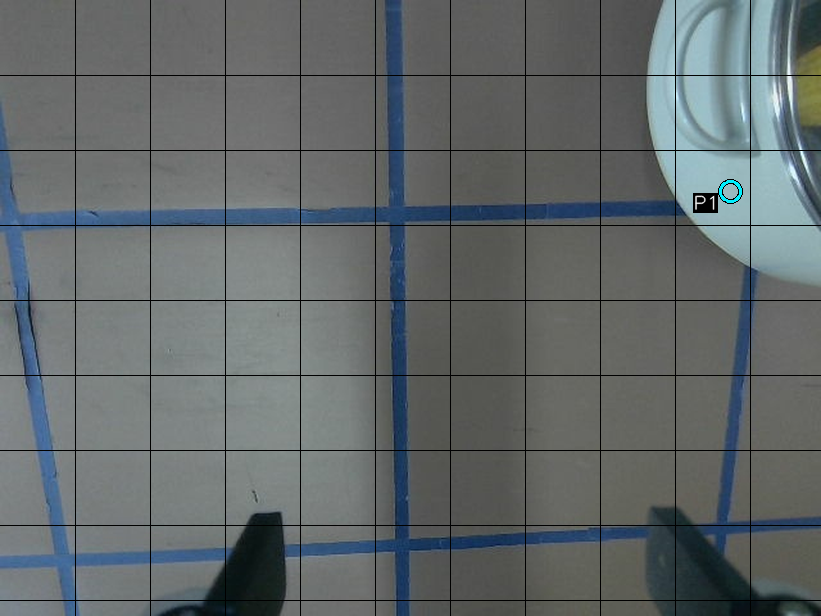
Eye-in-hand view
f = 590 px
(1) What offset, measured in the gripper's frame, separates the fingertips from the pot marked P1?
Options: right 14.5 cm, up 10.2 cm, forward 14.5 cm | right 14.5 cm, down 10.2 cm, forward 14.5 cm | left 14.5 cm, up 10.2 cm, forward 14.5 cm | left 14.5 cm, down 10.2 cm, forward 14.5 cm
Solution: right 14.5 cm, up 10.2 cm, forward 14.5 cm
